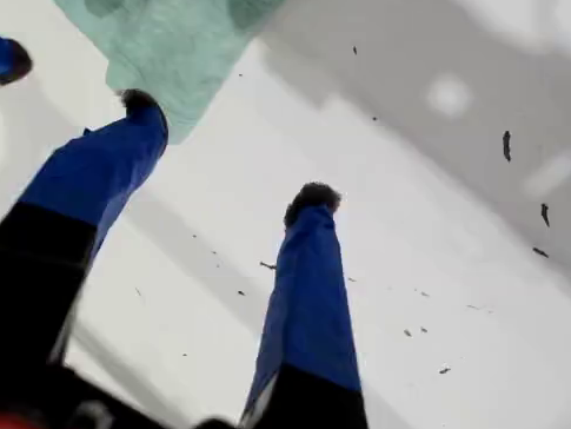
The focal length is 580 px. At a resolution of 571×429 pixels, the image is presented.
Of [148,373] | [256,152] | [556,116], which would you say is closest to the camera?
[556,116]

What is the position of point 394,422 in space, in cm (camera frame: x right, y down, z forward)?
(5.5, 10.5, 28.8)

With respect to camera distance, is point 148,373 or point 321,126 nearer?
point 321,126

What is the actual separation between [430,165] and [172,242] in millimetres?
149

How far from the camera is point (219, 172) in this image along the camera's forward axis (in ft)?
0.876

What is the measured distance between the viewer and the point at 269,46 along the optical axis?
0.223 meters

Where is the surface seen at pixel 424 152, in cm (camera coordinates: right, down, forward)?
(5.1, -2.3, 21.4)

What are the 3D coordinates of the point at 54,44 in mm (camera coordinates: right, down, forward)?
(-108, -79, 276)

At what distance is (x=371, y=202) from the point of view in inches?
9.27

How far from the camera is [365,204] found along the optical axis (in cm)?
23.7

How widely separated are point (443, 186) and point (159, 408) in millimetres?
263

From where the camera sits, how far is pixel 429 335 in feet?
0.836

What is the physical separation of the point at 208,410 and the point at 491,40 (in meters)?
0.275

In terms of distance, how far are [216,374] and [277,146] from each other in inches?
6.37

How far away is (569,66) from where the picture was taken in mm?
178

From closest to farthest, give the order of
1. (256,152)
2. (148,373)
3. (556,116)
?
(556,116)
(256,152)
(148,373)

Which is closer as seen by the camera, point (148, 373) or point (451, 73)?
point (451, 73)

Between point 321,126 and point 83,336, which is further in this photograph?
point 83,336

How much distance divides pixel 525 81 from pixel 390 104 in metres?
0.046

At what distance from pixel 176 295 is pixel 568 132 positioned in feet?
0.714

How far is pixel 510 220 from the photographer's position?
212mm

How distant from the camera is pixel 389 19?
196 millimetres

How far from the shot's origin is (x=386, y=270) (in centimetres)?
24.9
